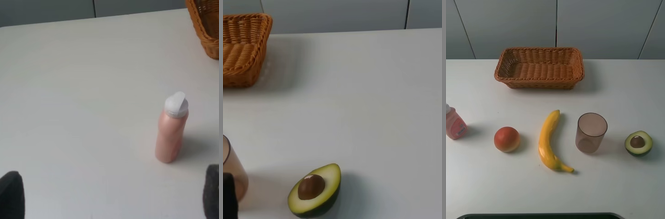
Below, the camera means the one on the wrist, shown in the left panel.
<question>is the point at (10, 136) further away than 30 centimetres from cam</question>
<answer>yes</answer>
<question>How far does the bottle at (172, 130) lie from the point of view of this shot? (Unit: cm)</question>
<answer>About 31.7 centimetres from the camera.</answer>
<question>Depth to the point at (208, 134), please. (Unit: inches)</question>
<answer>That's 16.3 inches.</answer>
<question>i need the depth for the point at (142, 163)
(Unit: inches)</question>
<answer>15.3 inches, roughly.</answer>
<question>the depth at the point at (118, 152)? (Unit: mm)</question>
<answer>400 millimetres, roughly.</answer>
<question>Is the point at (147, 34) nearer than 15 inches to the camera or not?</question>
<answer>no</answer>
